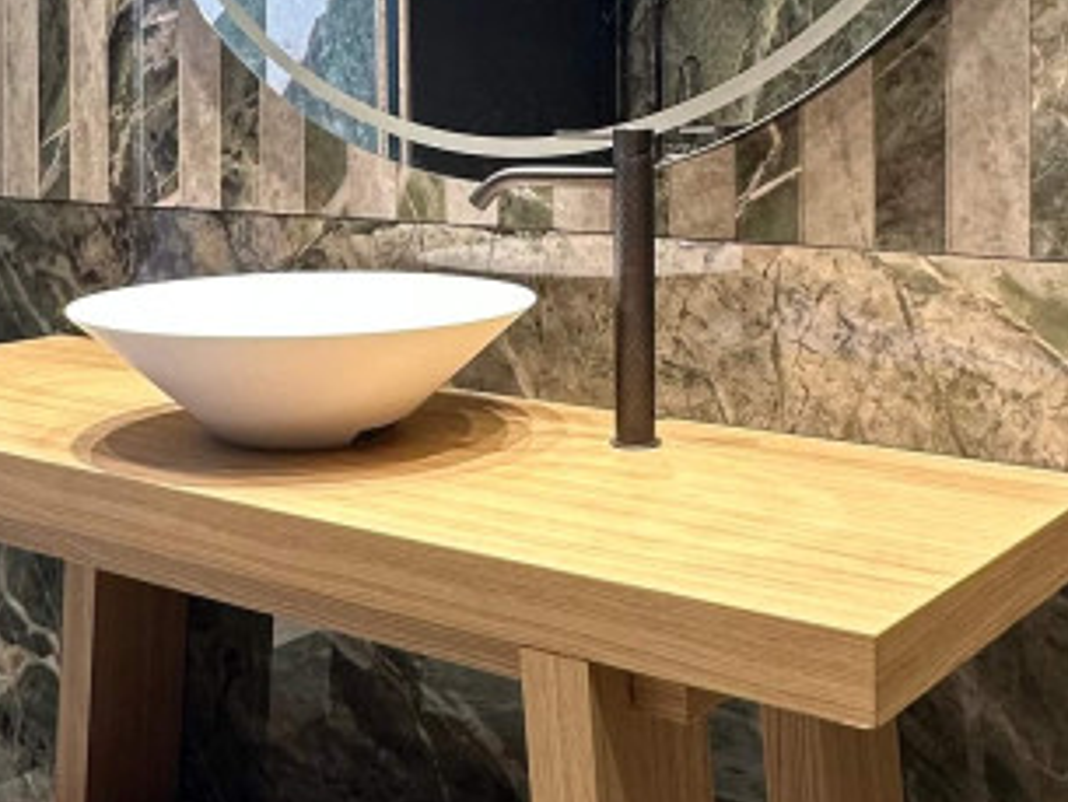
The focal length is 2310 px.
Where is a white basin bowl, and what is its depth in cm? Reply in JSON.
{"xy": [302, 348], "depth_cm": 183.6}
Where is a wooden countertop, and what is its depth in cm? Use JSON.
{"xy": [470, 516], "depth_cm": 176.1}
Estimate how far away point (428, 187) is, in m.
2.323
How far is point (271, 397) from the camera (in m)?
1.883
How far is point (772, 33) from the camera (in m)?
2.005
